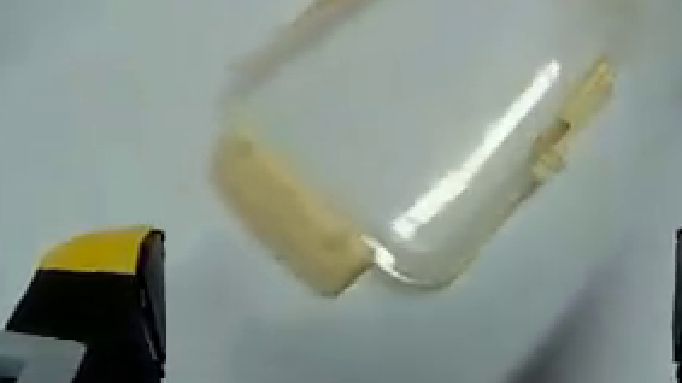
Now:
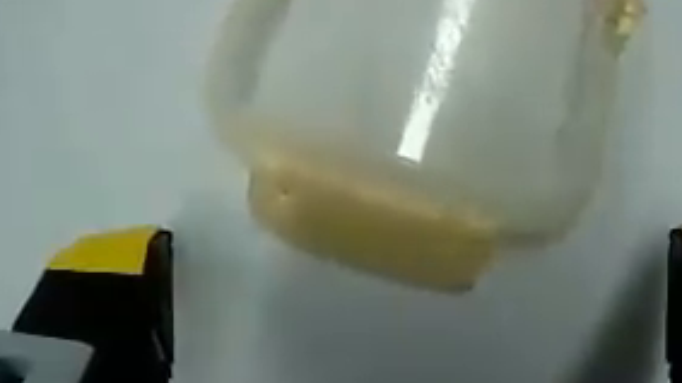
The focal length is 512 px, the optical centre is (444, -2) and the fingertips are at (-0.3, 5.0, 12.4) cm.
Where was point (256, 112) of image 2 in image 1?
[248, 106]
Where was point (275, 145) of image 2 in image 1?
[253, 129]
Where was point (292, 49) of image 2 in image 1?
[296, 78]
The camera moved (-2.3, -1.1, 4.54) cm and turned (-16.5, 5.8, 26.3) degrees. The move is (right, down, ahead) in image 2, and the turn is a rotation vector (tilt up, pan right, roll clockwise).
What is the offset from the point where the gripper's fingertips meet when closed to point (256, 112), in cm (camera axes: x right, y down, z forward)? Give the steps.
In image 1: (248, 106)
Lens distortion: too large to triangulate
Depth by eye ≈ 13.5 cm
Right of the camera ≈ -5.3 cm
Down from the camera ≈ 3.2 cm
From the fingertips = (right, down, depth) - fingertips = (-5.3, 3.2, 13.5) - (-0.3, 5.0, 12.4) = (-5.0, -1.8, 1.1) cm
Between the fingers? no
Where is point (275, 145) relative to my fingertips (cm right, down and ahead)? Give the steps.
In image 1: (253, 129)
Lens distortion: too large to triangulate
Depth by eye ≈ 13.1 cm
Right of the camera ≈ -4.6 cm
Down from the camera ≈ 4.0 cm
From the fingertips = (right, down, depth) - fingertips = (-4.6, 4.0, 13.1) - (-0.3, 5.0, 12.4) = (-4.3, -1.0, 0.7) cm
Between the fingers? maybe
